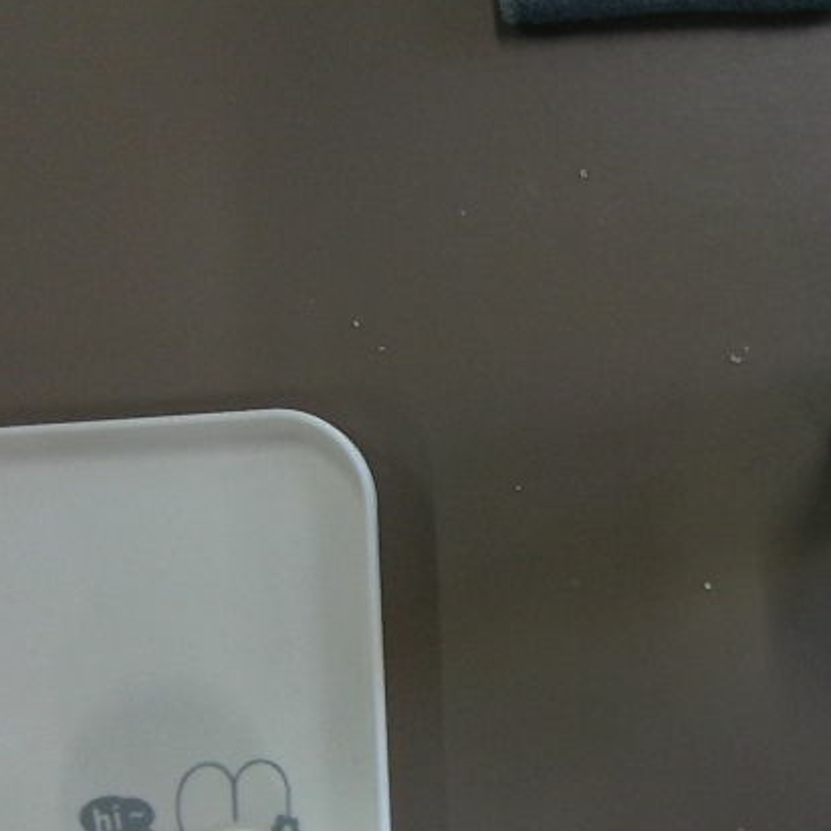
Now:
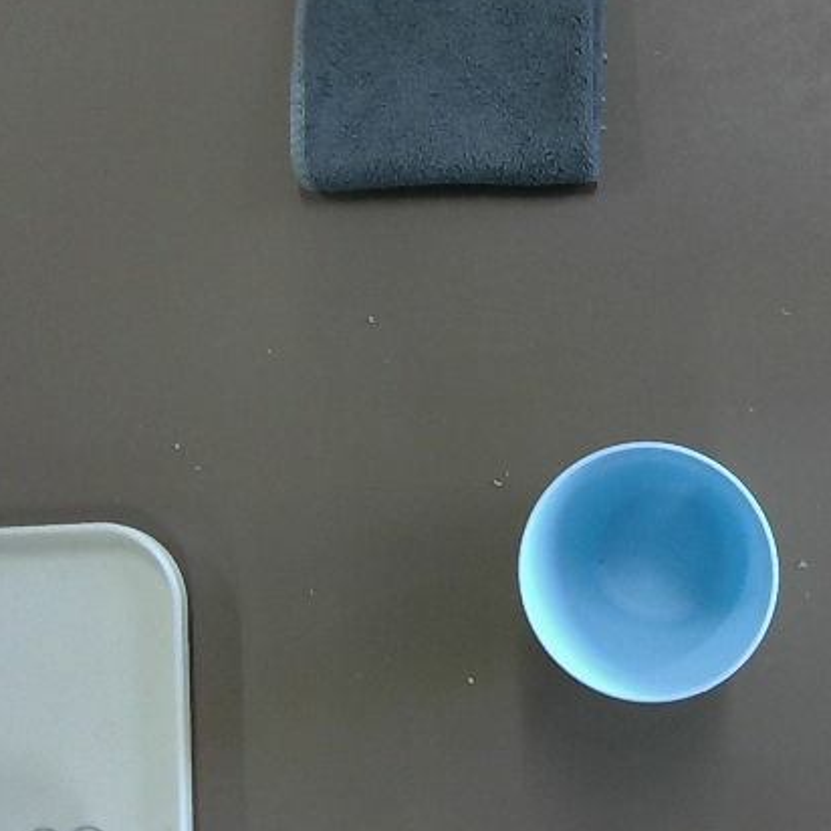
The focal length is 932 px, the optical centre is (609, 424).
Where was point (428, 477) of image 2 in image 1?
[654, 354]
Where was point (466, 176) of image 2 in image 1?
[702, 0]
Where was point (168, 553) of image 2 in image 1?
[353, 444]
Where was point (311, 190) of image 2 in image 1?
[511, 22]
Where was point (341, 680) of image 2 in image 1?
[556, 588]
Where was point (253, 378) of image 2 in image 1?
[444, 243]
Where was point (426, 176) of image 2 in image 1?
[653, 0]
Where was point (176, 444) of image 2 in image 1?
[355, 321]
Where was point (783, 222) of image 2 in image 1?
out of view
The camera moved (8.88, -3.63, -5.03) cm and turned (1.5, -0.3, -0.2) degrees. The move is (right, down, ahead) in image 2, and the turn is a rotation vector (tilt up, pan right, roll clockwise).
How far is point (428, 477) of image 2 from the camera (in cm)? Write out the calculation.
Same point in image 1: (654, 354)
Lens distortion: small
Corrected for the turn = (654, 354) rotated by (-1.5, 0.3, 0.2) degrees = (659, 379)
Shift in x = 659 - 428 = 231 px
Pixels from centre = 659 - 609 = 50 px
Depth = (focal length × move right - pixels from centre × move ahead) / shift = (932 × 8.88 - 50 × (-5.03)) / 231 = (8276.16 - (-251.5)) / 231 = 8527.66 / 231 = 36.9 cm
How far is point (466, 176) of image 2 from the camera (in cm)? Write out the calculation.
Same point in image 1: (702, 0)
Lens distortion: small
Corrected for the turn = (702, 0) rotated by (-1.5, 0.3, 0.2) degrees = (707, 29)
Shift in x = 707 - 466 = 241 px
Pixels from centre = 707 - 609 = 98 px
Depth = (focal length × move right - pixels from centre × move ahead) / shift = (932 × 8.88 - 98 × (-5.03)) / 241 = (8276.16 - (-492.94)) / 241 = 8769.1 / 241 = 36.4 cm
